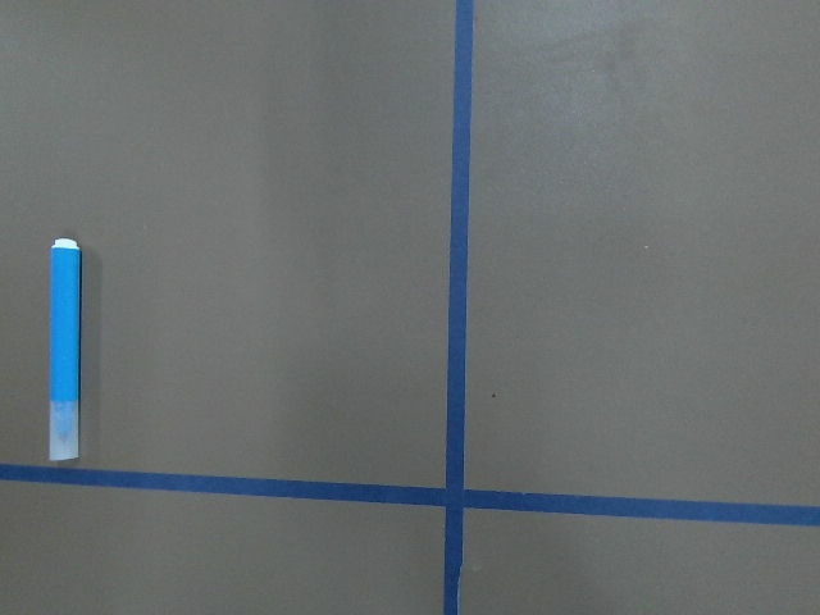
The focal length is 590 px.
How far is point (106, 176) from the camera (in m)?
0.371
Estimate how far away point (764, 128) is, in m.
0.315
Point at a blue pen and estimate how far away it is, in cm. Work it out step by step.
Location: (67, 352)
Edge pixels: (63, 460), (66, 239)
Size in pixels = √((66 - 63)² + (460 - 239)²) = 221 px
Real size ≈ 13.6 cm
Distance = focal length · real size / size in pixels = 590 · 13.6 / 221 = 36.3 cm
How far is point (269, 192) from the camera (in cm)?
35.4
